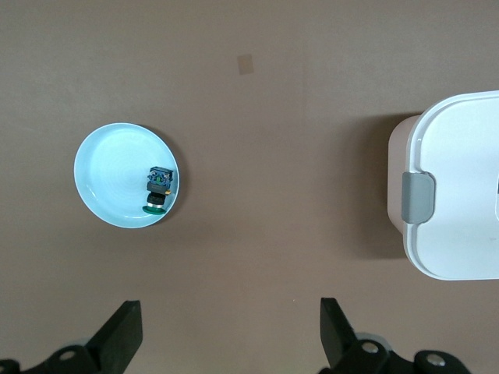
<question>To close the sideways distance to the blue-green switch seen at (157, 190), should the arm shift right or left as seen by the wrist camera?
A) right
B) left</question>
<answer>B) left</answer>
<question>Which side of the box seen at (461, 156) do I nudge, right or left, so it ends up closer to the middle of the image?
A) left
B) right</question>
<answer>B) right</answer>
